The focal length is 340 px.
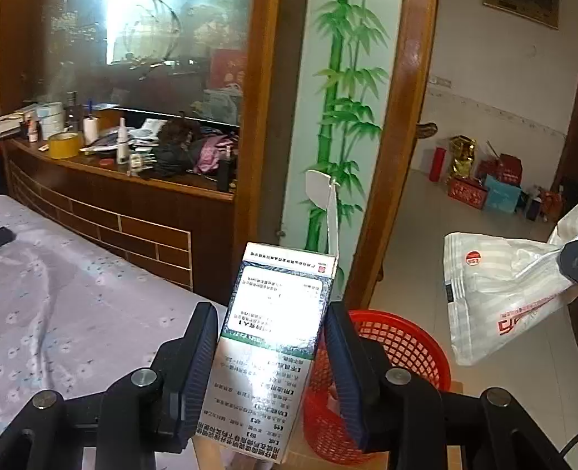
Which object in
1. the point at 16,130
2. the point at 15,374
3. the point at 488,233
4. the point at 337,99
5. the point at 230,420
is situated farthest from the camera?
the point at 488,233

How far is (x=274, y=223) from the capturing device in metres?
0.785

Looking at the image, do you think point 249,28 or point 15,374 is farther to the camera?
point 249,28

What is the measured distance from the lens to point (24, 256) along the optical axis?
0.528m

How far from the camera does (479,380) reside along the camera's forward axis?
4.425ft

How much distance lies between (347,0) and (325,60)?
13.5 centimetres

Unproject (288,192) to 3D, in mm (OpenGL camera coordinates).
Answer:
(-2, 99, -785)

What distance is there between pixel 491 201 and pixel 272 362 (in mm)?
3871

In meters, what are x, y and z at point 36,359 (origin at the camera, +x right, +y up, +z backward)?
(-0.344, -0.177, -0.354)

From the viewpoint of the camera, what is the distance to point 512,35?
2802 mm

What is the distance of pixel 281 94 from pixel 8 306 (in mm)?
626

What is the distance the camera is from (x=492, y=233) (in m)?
2.729

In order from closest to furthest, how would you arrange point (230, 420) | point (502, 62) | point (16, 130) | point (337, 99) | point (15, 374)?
1. point (230, 420)
2. point (15, 374)
3. point (337, 99)
4. point (16, 130)
5. point (502, 62)

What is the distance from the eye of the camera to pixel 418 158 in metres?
3.909

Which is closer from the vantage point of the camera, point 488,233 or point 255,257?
point 255,257

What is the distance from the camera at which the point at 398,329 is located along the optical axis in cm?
49.1

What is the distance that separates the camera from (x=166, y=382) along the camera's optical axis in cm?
7.5

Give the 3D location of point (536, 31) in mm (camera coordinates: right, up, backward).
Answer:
(2907, 2291, -2633)

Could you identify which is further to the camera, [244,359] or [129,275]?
[129,275]

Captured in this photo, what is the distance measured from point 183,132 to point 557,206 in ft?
13.700

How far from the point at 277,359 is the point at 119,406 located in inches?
2.08

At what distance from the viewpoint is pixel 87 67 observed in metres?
0.857

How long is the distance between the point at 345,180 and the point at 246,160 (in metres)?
0.224
